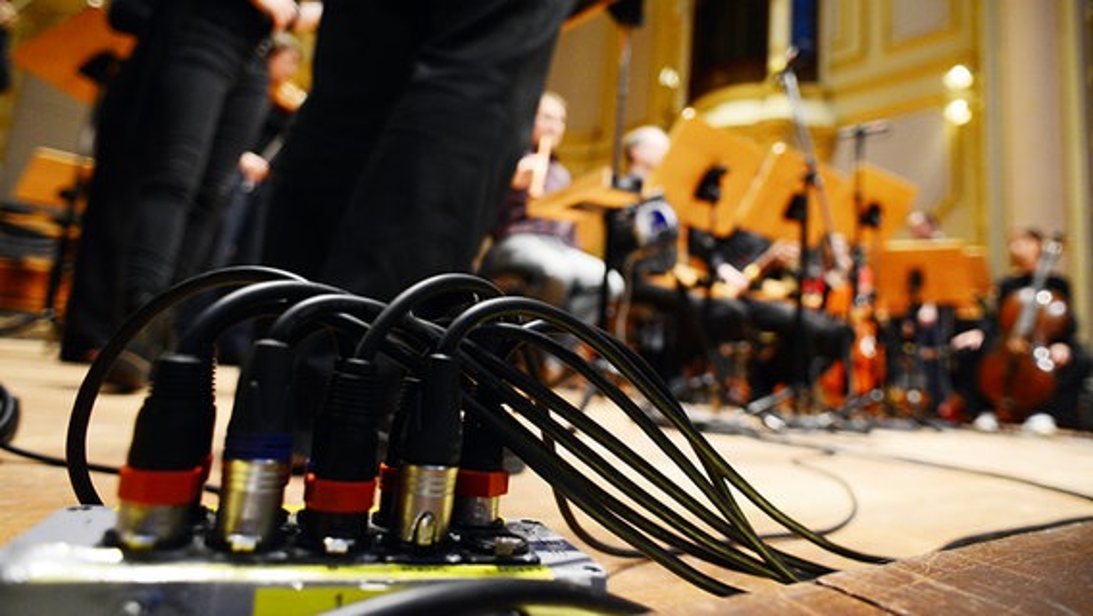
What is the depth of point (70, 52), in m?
1.56
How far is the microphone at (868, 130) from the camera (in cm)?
228.1
